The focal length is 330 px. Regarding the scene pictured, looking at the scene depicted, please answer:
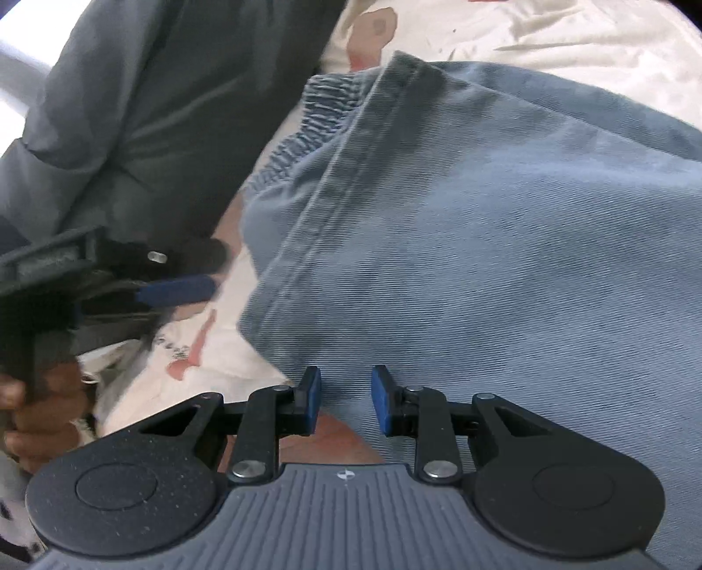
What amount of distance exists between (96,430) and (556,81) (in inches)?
26.16

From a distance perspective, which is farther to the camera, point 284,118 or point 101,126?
point 284,118

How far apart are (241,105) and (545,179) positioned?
1.291 ft

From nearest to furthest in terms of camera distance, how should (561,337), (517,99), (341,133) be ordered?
(561,337) < (517,99) < (341,133)

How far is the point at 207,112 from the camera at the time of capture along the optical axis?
0.356 metres

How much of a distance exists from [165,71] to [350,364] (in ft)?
1.436

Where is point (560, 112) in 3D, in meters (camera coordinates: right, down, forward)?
(0.134, -0.120, 0.153)

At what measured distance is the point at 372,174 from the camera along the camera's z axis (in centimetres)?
18.9

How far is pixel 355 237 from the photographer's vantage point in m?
0.190

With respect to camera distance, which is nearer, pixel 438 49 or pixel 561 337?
pixel 561 337

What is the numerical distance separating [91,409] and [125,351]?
114mm

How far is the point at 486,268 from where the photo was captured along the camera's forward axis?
0.529 ft

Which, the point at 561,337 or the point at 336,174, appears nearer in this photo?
the point at 561,337

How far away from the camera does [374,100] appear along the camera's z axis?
0.557 ft

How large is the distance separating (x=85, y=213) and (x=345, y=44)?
42.5 centimetres

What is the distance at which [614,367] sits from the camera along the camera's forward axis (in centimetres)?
11.0

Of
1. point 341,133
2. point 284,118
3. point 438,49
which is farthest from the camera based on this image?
point 284,118

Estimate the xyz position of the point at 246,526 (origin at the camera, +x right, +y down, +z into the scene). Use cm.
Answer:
(-1.6, 3.5, 4.0)

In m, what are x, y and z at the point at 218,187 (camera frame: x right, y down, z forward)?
(-0.186, -0.157, 0.416)

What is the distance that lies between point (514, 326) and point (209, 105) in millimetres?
435

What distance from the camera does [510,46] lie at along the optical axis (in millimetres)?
216

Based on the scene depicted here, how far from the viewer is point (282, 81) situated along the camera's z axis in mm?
380

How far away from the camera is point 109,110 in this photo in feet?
0.954
